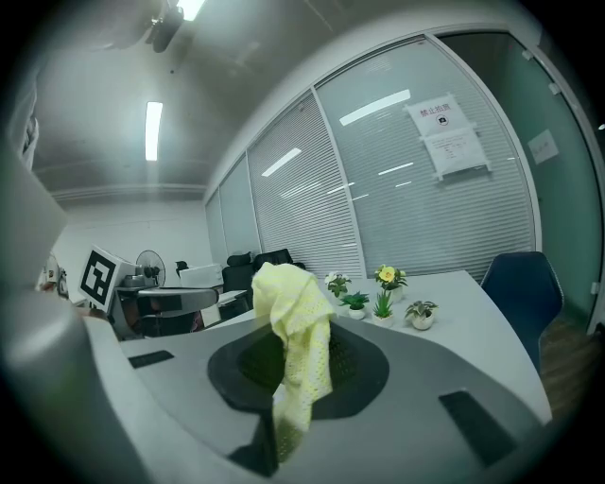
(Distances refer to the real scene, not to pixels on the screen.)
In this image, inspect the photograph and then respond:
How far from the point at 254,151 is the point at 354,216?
5.032 ft

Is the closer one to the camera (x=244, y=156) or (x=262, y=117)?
(x=262, y=117)

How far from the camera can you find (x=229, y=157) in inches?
81.44

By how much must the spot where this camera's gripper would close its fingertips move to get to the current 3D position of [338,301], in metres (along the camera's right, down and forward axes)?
(0.176, 0.212, 0.481)

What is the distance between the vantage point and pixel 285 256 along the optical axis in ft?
3.978

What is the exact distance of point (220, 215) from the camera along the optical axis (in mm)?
2514

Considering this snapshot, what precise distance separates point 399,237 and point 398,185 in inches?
12.12

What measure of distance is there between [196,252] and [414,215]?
154.36 inches

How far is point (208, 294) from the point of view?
0.480 feet

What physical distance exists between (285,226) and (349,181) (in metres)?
0.718

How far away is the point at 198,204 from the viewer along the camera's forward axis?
10.461 ft

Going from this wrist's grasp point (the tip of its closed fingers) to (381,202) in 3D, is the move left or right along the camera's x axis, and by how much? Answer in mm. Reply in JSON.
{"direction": "right", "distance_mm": 504}

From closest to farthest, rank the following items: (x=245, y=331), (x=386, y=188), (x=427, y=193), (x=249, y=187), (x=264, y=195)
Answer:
(x=245, y=331) < (x=427, y=193) < (x=386, y=188) < (x=264, y=195) < (x=249, y=187)

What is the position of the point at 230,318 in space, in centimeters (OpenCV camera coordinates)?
(-60.9, 67.1, 107.7)

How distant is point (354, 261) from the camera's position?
94.5 centimetres

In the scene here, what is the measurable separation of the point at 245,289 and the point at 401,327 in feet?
4.528

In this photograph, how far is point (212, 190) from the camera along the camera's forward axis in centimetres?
273.6

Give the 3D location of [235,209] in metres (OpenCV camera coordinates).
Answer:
(-0.988, -0.482, 2.047)

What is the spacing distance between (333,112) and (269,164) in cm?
82.1

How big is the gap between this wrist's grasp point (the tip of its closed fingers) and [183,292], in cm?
12.3

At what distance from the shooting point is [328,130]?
0.927 meters

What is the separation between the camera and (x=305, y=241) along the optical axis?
3.978 feet

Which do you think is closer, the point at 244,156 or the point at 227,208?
the point at 244,156

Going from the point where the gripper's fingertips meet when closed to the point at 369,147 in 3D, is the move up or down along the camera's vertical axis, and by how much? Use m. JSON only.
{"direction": "up", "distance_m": 0.659}

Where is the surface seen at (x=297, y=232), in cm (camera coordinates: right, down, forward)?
(-2.8, -7.9, 126.6)

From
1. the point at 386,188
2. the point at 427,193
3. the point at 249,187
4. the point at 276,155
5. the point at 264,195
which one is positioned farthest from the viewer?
the point at 249,187

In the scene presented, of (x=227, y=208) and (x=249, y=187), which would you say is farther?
(x=227, y=208)
